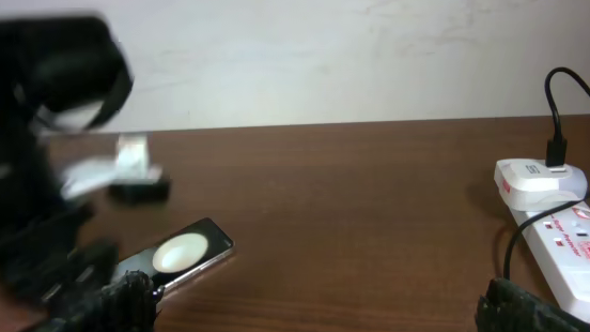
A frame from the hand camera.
- How far should the end effector advance along its axis to be level with the phone?
1. 13 centimetres 2. 22 centimetres
- 2.
- Exercise: find the lateral displacement from the fingertips to the phone.
1. 13 centimetres left 2. 13 centimetres right
- 1.
- The white adapter at (536, 186) sideways from the fingers: how far?
1. 20 centimetres right 2. 20 centimetres left
- 1.
- How far away along the pointing direction is the white adapter at (536, 186) from the gripper fingertips?
1. 21 centimetres 2. 5 centimetres 3. 13 centimetres 4. 8 centimetres
- 1.
